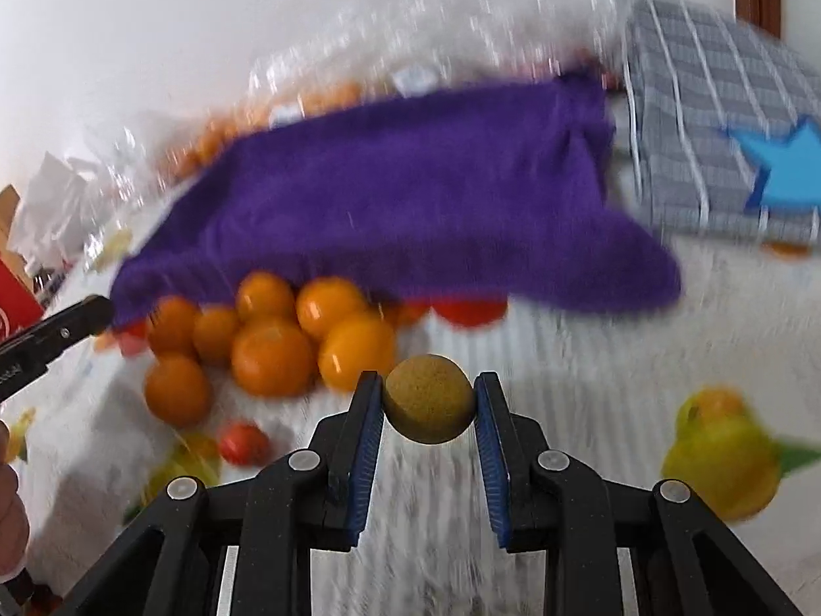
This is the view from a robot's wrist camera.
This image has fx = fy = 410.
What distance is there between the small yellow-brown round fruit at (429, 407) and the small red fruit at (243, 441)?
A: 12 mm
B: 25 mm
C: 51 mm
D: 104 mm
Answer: D
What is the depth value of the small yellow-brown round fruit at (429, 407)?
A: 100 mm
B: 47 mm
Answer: A
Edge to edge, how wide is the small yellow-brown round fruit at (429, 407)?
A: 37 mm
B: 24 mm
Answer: B
